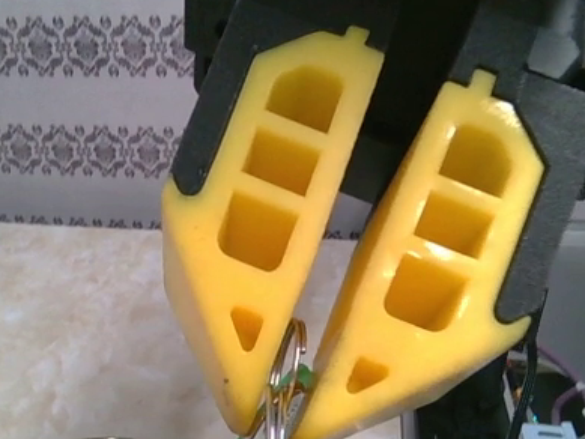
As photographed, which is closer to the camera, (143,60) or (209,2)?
(209,2)

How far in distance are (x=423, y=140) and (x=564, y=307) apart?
55.1 centimetres

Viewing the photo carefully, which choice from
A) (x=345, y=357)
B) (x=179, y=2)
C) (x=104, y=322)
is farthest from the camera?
(x=179, y=2)

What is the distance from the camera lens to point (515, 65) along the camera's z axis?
101 mm

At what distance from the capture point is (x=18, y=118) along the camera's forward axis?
30.02 inches

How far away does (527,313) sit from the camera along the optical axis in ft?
0.297

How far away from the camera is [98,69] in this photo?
28.30 inches

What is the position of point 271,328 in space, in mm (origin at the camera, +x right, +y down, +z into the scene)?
(-3, 16, 88)

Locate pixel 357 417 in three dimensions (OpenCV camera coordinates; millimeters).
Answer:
(10, 29, 86)

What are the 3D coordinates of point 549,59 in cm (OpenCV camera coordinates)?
(4.3, -2.7, 10.2)

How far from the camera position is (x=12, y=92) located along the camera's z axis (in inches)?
29.39

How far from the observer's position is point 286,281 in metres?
0.090

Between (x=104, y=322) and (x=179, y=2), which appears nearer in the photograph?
(x=104, y=322)

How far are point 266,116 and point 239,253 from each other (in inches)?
0.92

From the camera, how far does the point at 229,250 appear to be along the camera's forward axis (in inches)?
3.98

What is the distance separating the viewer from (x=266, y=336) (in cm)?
8.8

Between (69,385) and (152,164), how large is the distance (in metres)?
0.351

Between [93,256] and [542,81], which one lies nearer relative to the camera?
[542,81]

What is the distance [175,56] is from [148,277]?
261mm

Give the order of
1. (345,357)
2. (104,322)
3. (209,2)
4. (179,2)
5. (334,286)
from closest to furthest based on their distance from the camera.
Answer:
(345,357) < (209,2) < (104,322) < (334,286) < (179,2)

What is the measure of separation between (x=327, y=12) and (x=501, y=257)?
0.165 feet

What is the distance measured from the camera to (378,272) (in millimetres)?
90

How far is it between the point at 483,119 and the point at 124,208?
2.461 ft
